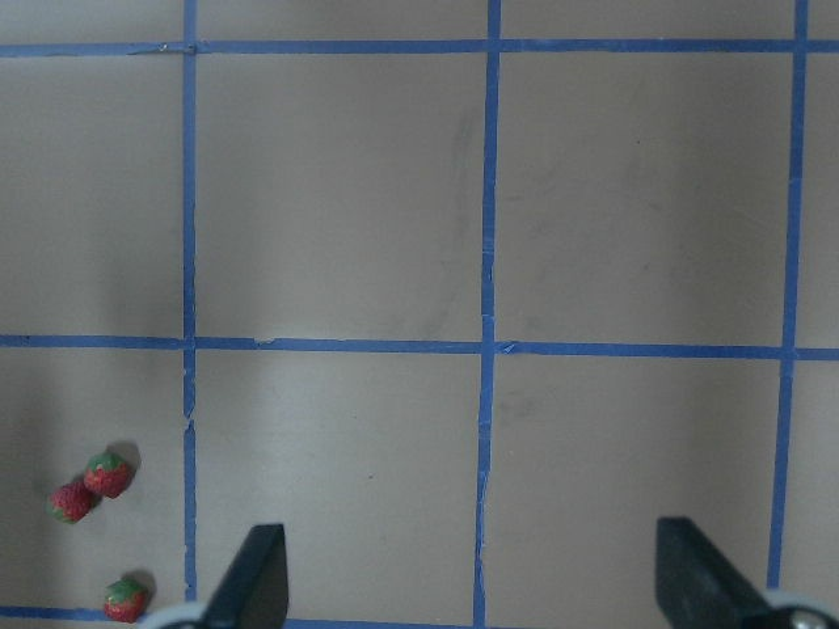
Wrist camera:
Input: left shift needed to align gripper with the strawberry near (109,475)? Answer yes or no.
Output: Yes
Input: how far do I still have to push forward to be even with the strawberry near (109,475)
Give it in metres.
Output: Around 0.308 metres
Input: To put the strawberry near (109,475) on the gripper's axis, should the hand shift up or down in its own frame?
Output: Down
